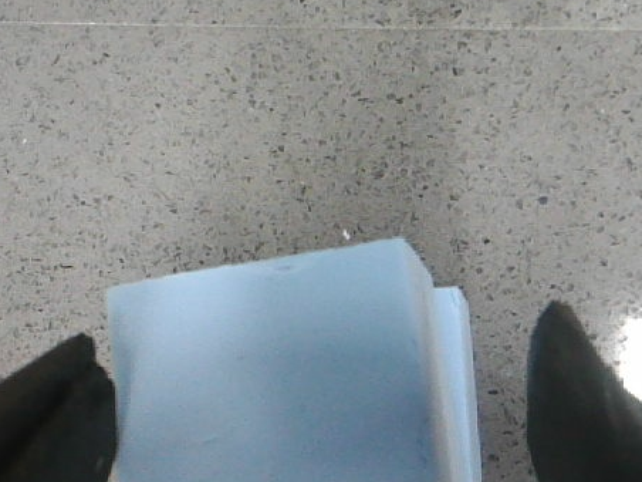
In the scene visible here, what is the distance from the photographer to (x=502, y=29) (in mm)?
250

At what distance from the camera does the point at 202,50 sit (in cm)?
27.9

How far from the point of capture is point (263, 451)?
10.3 centimetres

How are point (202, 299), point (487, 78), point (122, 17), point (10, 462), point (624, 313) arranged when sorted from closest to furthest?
point (10, 462), point (202, 299), point (624, 313), point (487, 78), point (122, 17)

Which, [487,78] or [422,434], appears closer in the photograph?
[422,434]

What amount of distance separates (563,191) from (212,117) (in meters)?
0.133

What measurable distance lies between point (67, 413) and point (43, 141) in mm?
222

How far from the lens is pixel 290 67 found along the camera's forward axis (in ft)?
0.879

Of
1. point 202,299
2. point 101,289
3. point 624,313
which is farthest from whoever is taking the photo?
point 101,289

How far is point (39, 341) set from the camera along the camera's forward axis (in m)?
0.272

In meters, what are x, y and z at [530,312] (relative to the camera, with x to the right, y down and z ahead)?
(0.069, 0.023, 0.228)

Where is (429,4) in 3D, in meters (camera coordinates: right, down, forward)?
(0.040, -0.088, 0.258)

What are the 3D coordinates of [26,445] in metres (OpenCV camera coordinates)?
(-0.035, 0.024, 0.084)

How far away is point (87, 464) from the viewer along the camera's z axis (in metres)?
0.098

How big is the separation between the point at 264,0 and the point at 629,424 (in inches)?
9.19

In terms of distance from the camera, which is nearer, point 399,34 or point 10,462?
point 10,462

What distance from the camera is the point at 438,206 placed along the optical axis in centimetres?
24.3

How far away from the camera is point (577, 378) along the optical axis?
0.095 m

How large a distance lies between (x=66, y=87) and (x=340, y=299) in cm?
22.8

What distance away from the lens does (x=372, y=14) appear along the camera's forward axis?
0.264 metres

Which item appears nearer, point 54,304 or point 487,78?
point 487,78

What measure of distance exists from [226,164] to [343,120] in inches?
1.88

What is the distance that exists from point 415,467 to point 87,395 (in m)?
0.047
